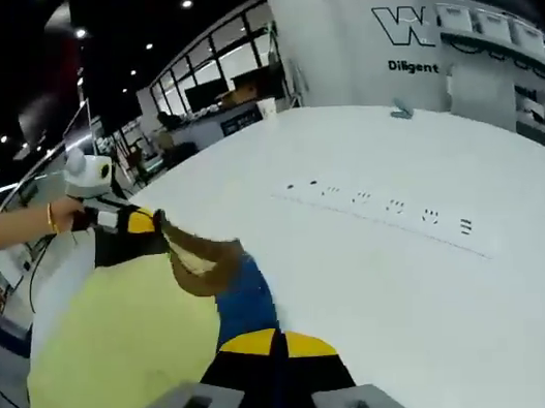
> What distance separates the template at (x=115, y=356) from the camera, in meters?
Estimated at 0.136 m.
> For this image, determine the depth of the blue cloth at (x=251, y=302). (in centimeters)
Approximately 15.1 cm.
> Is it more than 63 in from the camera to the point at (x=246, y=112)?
yes
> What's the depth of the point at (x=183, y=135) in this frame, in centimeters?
I'd say 250.1 cm.
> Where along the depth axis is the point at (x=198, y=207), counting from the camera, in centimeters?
Estimated at 35.3 cm.
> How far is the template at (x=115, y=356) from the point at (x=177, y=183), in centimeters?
approx 42.4 cm
